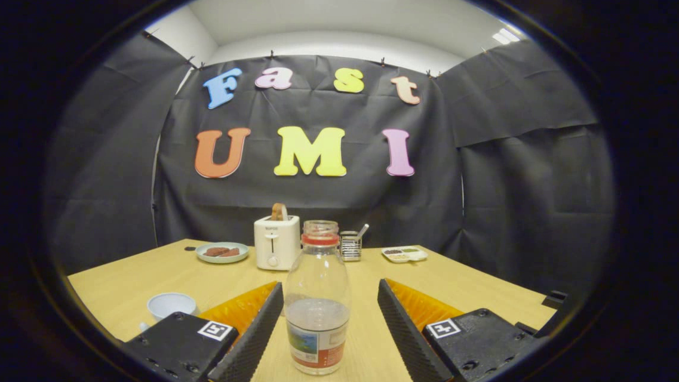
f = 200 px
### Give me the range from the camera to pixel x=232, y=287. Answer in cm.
32.9 centimeters.

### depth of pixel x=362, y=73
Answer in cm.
108.3 centimeters.

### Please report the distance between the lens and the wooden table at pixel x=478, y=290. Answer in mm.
309 millimeters.

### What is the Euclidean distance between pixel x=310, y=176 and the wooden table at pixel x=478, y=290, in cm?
81.8 centimeters.

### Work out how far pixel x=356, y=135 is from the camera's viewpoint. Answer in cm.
98.0 centimeters.

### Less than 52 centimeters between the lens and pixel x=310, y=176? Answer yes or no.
No.

